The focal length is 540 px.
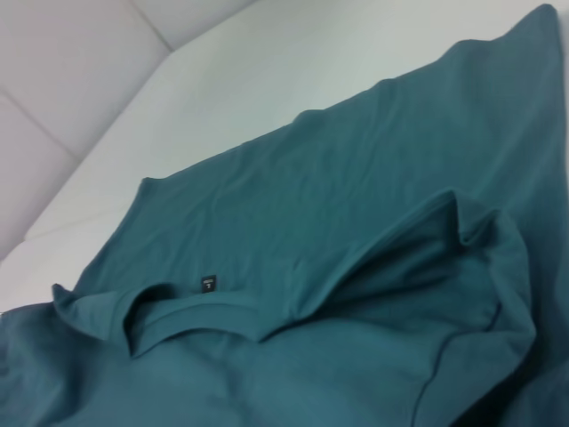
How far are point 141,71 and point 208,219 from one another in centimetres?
83.6

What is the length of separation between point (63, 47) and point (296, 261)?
924mm

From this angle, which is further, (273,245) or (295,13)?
(295,13)

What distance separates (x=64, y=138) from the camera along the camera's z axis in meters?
1.09

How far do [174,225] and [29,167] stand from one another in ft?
2.01

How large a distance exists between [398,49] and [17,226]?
77.7cm

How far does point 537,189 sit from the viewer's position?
31.5cm

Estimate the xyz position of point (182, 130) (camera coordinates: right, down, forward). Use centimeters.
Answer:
(-16.3, -13.1, 82.5)

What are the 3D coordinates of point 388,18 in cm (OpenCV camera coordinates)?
(11.7, -23.5, 64.3)

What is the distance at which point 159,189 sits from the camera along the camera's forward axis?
2.110 ft

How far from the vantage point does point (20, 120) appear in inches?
40.30

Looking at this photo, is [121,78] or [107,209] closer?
[107,209]

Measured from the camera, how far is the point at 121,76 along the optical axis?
1.20 m

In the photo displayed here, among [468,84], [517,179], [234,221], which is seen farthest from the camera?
[234,221]

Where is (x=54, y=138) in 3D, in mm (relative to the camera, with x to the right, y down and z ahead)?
(-463, -154, 1073)

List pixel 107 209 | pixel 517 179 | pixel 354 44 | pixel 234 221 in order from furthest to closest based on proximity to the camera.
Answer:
pixel 107 209 → pixel 354 44 → pixel 234 221 → pixel 517 179

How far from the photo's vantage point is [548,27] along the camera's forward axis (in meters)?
0.42

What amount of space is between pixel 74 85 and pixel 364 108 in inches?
32.25

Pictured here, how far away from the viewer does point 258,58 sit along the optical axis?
855 millimetres

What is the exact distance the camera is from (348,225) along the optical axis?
399 mm

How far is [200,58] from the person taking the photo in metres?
1.10

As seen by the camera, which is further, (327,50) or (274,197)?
(327,50)

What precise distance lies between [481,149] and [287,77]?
1.270ft
